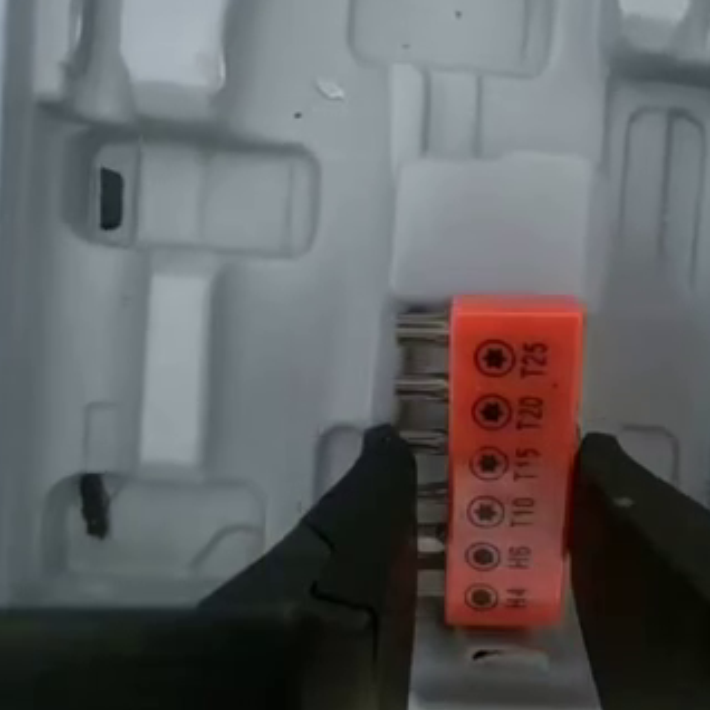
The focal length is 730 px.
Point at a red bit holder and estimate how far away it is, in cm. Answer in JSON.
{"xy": [519, 336], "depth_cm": 9.5}
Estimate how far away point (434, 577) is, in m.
0.103
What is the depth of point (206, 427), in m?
0.107
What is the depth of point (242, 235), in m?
0.108
